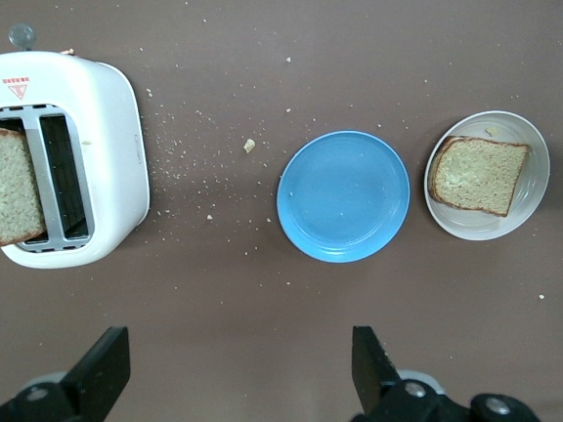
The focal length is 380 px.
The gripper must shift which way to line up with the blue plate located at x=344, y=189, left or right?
Right.
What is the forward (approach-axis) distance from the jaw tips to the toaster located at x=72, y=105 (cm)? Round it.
21 centimeters forward.
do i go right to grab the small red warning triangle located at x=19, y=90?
No.
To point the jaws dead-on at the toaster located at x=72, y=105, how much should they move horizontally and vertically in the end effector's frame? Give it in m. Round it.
It's 0.18 meters left and 0.13 meters up.
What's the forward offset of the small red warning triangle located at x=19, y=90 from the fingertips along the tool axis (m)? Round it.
Close to 0.21 meters.
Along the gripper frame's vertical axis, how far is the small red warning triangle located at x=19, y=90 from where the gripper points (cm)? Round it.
It's 14 centimeters up.
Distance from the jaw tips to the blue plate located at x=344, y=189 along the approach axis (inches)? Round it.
The blue plate located at x=344, y=189 is 16 inches ahead.
